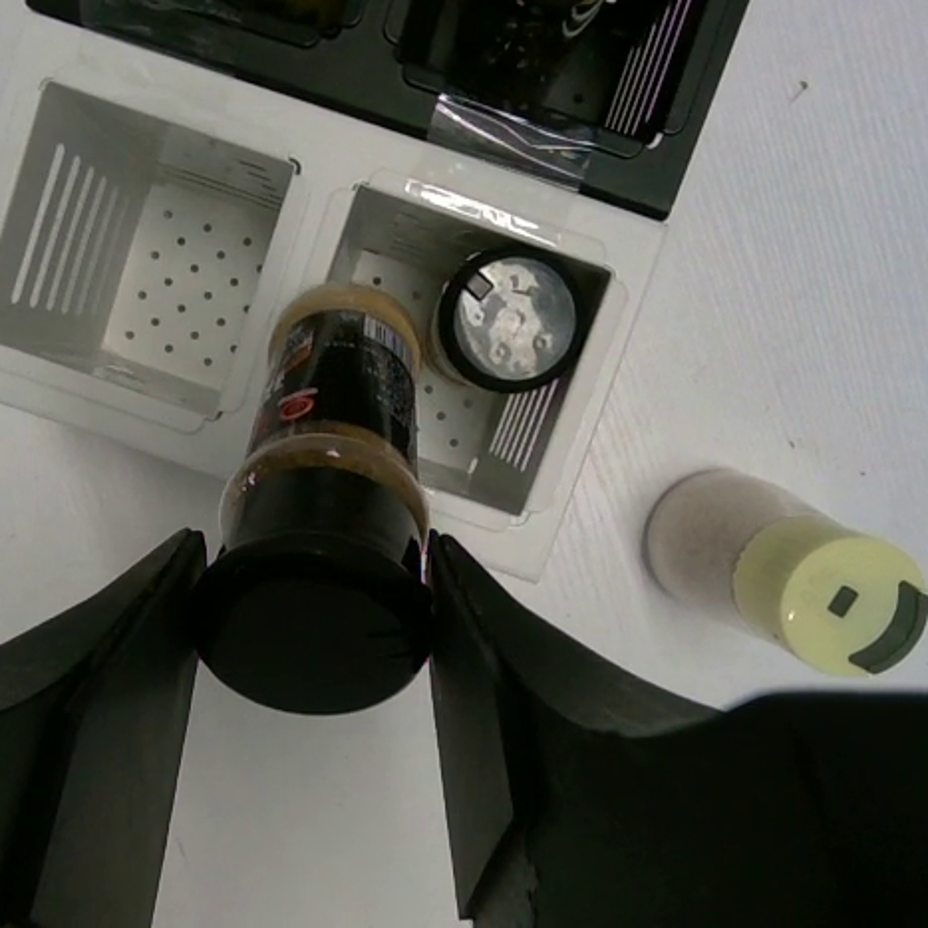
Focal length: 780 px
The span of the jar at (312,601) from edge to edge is 37 mm.
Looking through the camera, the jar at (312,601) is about 123 mm away.
